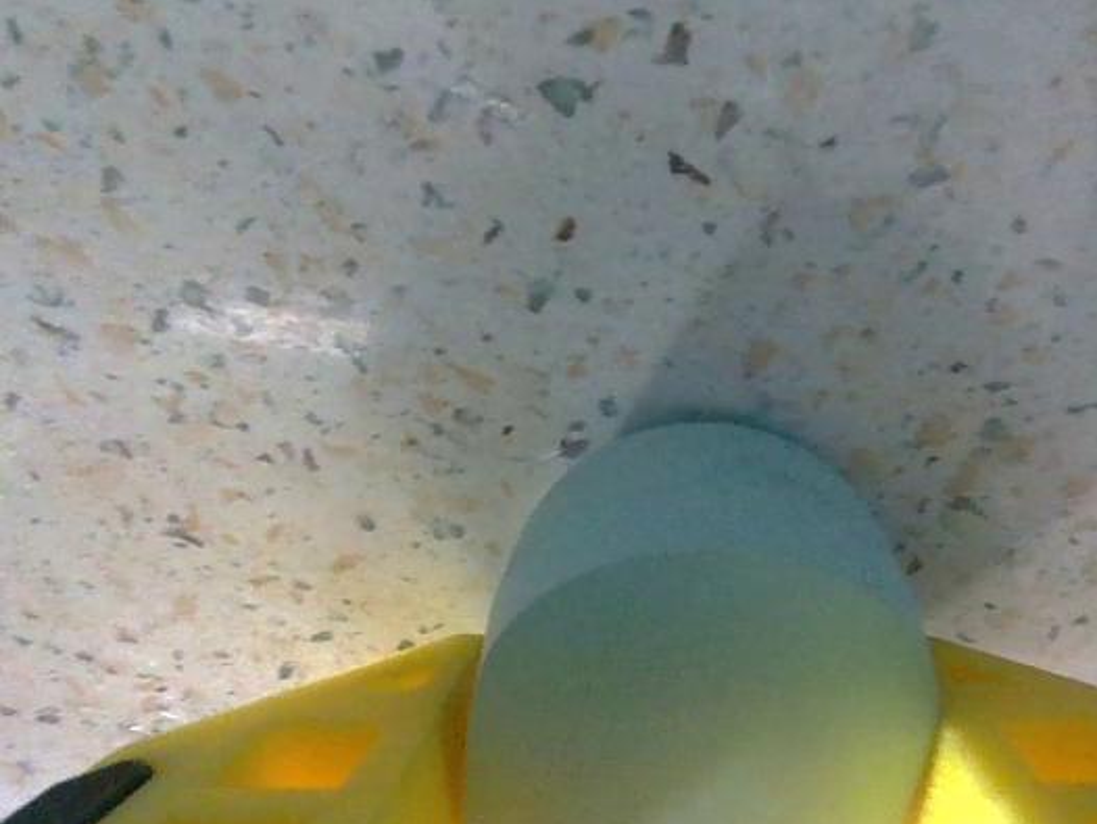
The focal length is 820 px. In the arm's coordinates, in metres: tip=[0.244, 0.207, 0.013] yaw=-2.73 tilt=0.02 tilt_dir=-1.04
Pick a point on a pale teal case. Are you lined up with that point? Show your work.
Pale teal case: at (699, 639)
Going straight down, the gripper lands at: (682, 676)
Gap right in the image ≈ 0.001 m
Gap up in the image ≈ 0.022 m
Image right, in the arm's axes = (cos(yaw), sin(yaw)) = (cos(-2.73), sin(-2.73)) = (-0.916, -0.400)
Image up, in the arm's axes = (-sin(yaw), cos(yaw)) = (0.400, -0.916)
Move = gap right · image right + gap up · image up = 0.001 · (-0.916, -0.400) + 0.022 · (0.400, -0.916) = (0.008, -0.021) m
Goal = tip + move = (0.244, 0.207) + (0.008, -0.021) = (0.252, 0.186) m
Distance to move = √(0.008² + (-0.021)²) = 0.022 m
Lined up (within 0.02 m)? 0.022 ≥ 0.02, so no
